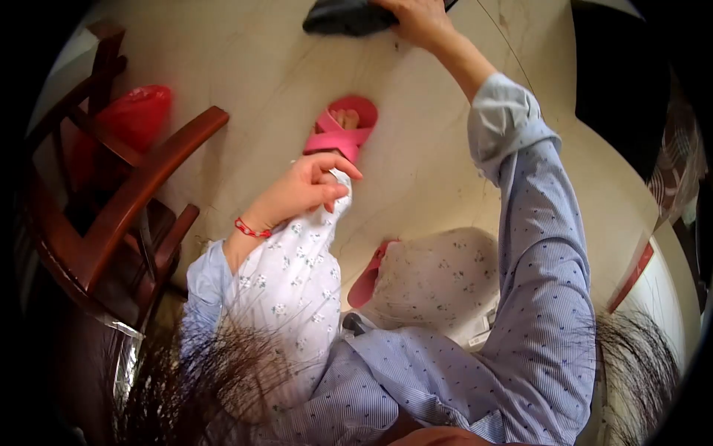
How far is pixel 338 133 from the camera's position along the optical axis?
14.68 inches

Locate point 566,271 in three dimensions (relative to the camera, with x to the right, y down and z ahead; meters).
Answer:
(0.165, 0.032, 0.128)

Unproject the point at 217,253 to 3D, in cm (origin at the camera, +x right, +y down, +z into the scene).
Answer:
(-18.2, 2.7, 25.1)

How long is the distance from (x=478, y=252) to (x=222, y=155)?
565mm

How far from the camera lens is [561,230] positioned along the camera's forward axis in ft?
0.457

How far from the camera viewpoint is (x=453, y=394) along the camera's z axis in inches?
6.11

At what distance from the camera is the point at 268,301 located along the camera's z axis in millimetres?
199

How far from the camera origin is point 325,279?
0.277m

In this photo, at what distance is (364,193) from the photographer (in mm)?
544

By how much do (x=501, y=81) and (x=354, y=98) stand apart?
248mm

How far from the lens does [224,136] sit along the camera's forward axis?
0.414 metres

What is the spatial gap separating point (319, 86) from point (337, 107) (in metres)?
0.054

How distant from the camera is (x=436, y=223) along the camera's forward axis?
59.7 cm

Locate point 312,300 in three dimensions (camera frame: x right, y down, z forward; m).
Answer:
(-0.055, 0.076, 0.244)

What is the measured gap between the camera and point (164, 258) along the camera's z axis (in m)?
0.424

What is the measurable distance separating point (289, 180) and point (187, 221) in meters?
0.513

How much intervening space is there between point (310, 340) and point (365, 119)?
35.1 centimetres

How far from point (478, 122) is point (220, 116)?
0.426 m
